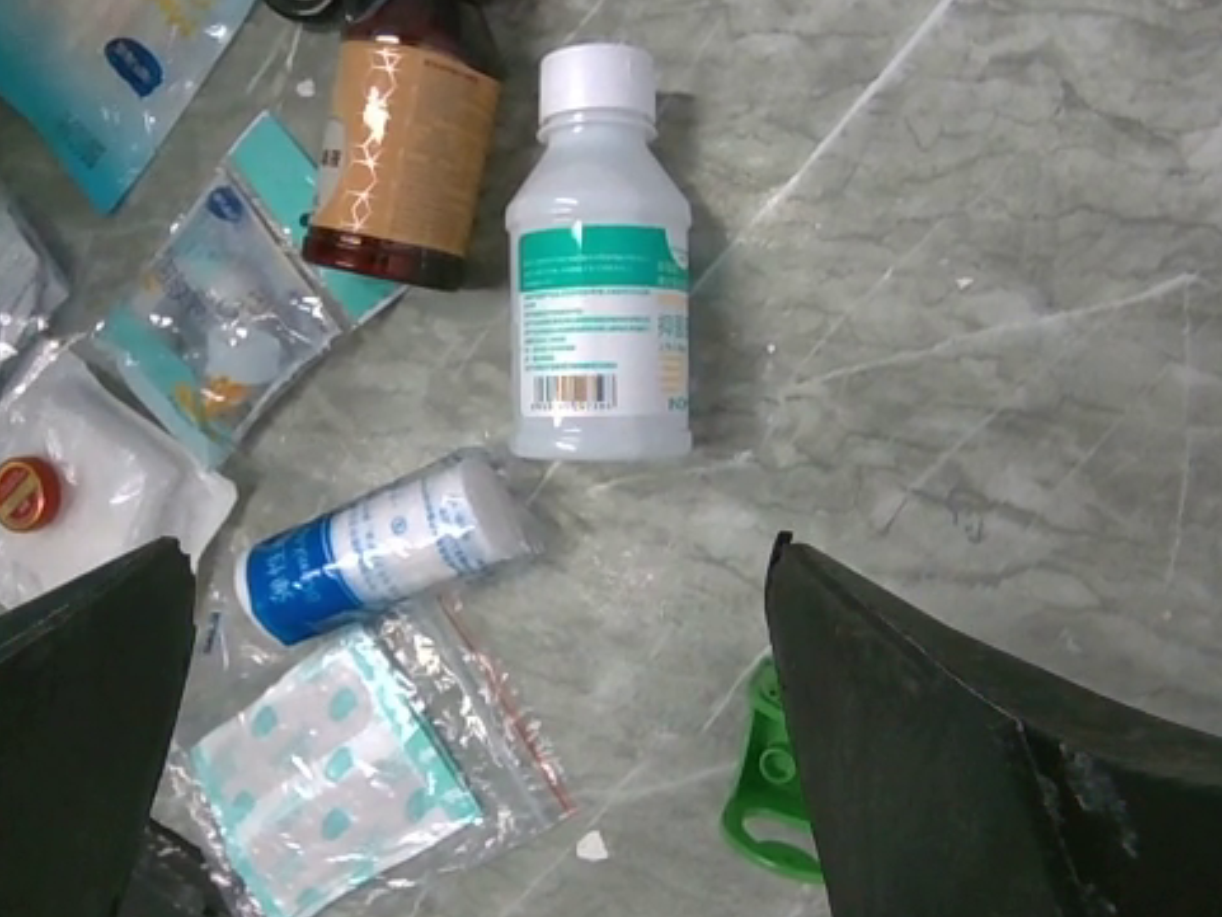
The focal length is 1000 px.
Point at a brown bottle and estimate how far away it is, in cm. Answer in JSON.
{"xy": [402, 113], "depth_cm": 25.1}
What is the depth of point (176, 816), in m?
0.346
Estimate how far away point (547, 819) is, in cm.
28.6
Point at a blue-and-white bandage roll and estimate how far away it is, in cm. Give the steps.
Position in the image: (382, 547)
Edge pixels: (363, 497), (402, 599)
Size in the image = √((402 − 363)² + (599 − 497)²) = 109 px
Physical size ≈ 3.1 cm
Distance from the camera = focal length × physical size ÷ size in the image = 1000 × 3.1 ÷ 109 = 28.4 cm
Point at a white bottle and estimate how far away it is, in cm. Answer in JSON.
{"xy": [598, 265], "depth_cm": 23.0}
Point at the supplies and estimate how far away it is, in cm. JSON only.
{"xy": [483, 773], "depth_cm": 29.4}
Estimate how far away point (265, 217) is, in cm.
31.4
